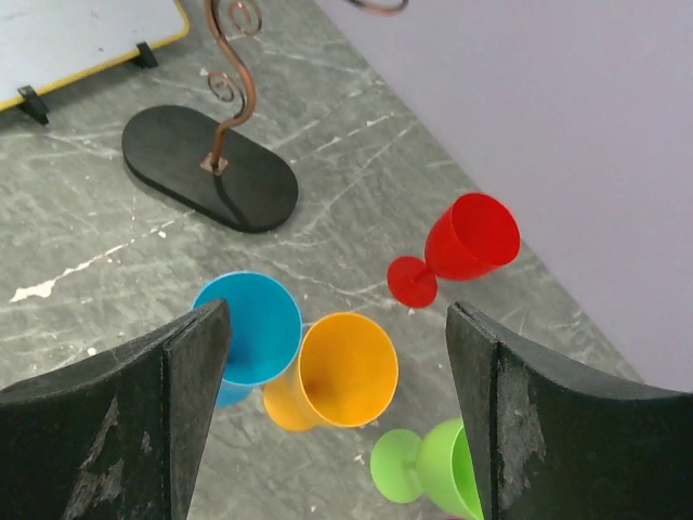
forward TCP travel left to the blue cup at (265,314) = 4.4 in
forward TCP travel left to the orange cup at (340,381) = 3.3 in
forward TCP travel left to the red goblet = 9.9 in
the blue cup at (265,314) left-right offset from the fingertips = Left 2.9 in
